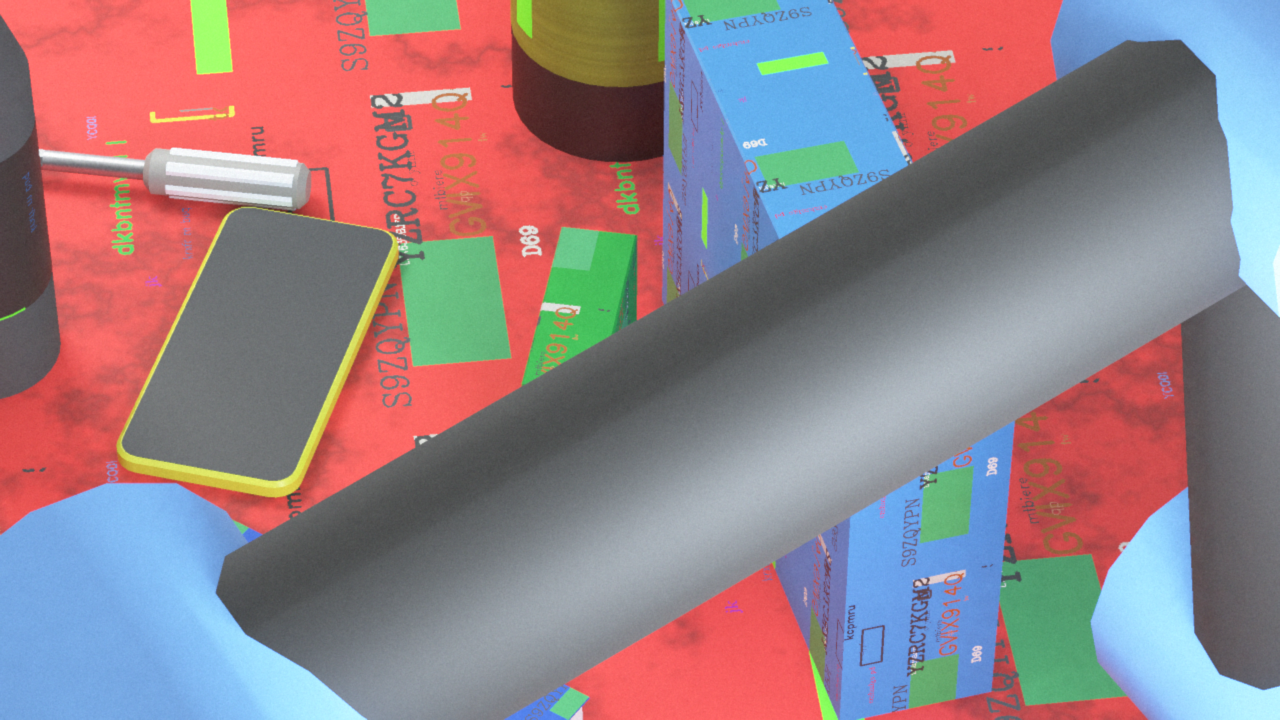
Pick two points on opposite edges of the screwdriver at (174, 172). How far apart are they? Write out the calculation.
Actual size ~ 2.0 cm
Edge pixels: (172, 197), (177, 148)
Size in pixels = sqrt((177 - 172)**2 + (197 - 148)**2) = 49 px
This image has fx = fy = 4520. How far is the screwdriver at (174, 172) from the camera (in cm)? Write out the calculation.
Depth = focal length * actual size / size in pixels = 4520 * 2.0 / 49 = 184.5 cm
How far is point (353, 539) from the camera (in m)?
1.11
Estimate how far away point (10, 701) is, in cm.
110.2
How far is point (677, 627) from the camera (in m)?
1.65
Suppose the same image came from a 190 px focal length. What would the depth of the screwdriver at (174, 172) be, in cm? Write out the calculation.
Depth = focal length * actual size / size in pixels = 190 * 2.0 / 49 = 7.8 cm
